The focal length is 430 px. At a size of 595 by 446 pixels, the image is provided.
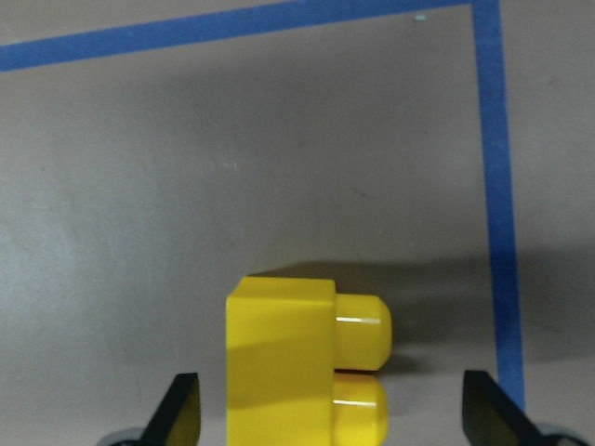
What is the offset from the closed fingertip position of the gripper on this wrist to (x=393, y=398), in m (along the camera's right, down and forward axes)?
(0.026, 0.014, 0.018)

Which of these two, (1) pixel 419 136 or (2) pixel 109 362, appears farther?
(2) pixel 109 362

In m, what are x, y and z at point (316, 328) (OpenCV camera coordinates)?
(0.006, 0.035, 0.145)

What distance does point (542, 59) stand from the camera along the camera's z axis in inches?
6.23

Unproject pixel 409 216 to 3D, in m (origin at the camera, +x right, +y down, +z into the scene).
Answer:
(0.043, -0.003, 0.169)

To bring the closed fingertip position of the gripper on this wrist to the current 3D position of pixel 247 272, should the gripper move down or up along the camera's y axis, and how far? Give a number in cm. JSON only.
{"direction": "up", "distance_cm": 3.8}

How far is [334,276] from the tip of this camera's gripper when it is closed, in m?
0.039

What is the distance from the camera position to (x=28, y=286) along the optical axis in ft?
0.606

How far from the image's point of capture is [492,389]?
129 mm

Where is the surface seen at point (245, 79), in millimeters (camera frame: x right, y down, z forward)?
(-21, -56, 167)

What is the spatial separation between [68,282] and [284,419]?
108 millimetres

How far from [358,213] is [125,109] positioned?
0.102m

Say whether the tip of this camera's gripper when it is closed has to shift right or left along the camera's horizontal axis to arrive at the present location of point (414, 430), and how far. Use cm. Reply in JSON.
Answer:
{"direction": "right", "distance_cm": 3.5}

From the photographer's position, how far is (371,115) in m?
0.165

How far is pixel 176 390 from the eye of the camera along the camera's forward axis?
0.132 m

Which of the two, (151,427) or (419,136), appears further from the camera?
(419,136)

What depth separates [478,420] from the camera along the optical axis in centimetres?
13.3

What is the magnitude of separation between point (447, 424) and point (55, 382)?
6.68 inches

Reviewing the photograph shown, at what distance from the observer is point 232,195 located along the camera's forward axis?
17.3cm

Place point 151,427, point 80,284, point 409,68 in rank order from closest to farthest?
point 151,427 → point 409,68 → point 80,284

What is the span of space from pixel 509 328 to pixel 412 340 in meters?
0.038

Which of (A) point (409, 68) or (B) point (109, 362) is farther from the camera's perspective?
(B) point (109, 362)

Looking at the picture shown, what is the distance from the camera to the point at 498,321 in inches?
6.74

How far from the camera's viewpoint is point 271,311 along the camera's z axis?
5.73 inches

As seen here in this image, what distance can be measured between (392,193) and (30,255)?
154mm

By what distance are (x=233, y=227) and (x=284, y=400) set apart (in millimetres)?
69

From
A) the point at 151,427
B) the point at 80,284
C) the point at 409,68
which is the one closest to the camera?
the point at 151,427
